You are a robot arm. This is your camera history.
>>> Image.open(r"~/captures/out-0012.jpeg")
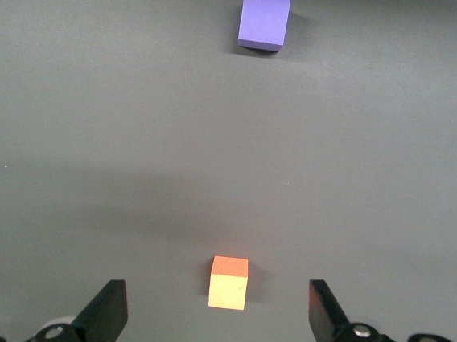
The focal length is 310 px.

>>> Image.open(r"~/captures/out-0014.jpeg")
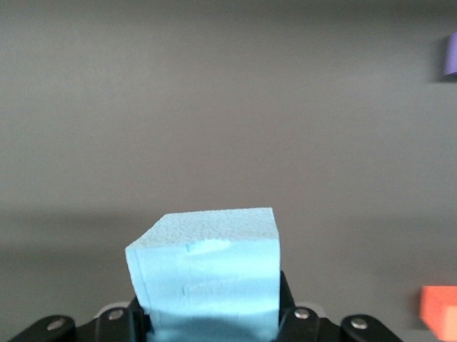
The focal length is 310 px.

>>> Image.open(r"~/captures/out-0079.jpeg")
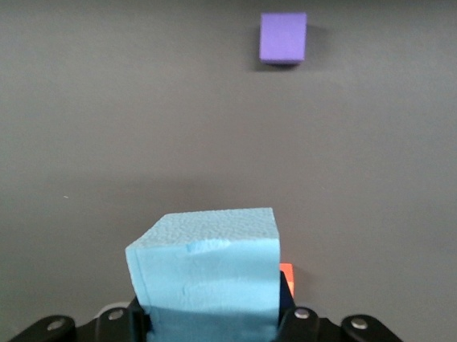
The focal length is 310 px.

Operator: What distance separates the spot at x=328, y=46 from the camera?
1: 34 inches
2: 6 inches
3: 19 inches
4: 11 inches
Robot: 3
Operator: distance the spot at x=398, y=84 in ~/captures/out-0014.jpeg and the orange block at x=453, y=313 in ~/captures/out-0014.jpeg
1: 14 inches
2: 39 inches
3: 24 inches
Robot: 1
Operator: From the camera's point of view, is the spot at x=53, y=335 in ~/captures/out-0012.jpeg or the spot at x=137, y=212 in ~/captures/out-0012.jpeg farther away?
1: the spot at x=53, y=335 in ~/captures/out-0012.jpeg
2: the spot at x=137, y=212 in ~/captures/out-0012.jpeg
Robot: 2
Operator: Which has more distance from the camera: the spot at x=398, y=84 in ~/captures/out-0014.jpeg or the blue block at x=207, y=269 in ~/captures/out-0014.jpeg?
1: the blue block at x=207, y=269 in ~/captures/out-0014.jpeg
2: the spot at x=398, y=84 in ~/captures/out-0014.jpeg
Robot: 2
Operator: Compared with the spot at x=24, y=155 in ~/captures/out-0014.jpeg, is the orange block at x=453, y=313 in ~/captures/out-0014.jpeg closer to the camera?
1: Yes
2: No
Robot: 1
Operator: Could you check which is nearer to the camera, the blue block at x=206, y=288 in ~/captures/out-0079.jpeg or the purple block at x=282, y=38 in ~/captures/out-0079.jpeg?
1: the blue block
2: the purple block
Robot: 1
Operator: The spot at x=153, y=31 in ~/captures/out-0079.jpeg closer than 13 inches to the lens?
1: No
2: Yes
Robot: 1
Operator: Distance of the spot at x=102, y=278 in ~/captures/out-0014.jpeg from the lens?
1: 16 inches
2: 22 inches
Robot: 2
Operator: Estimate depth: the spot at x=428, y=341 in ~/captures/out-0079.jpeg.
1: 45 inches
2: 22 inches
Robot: 2
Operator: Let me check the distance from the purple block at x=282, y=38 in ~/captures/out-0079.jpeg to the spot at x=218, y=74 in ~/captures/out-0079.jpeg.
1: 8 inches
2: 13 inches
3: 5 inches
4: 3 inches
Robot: 3
